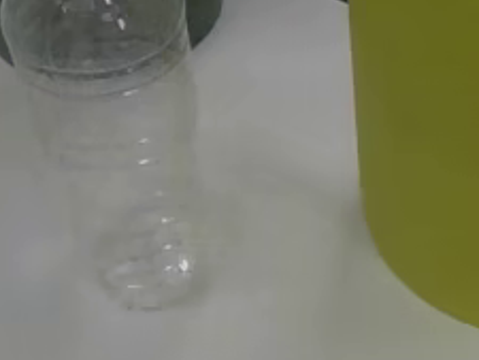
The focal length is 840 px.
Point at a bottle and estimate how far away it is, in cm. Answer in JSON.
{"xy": [101, 33], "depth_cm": 27.4}
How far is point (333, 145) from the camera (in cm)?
45.7
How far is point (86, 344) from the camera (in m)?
0.386
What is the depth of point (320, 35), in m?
0.521
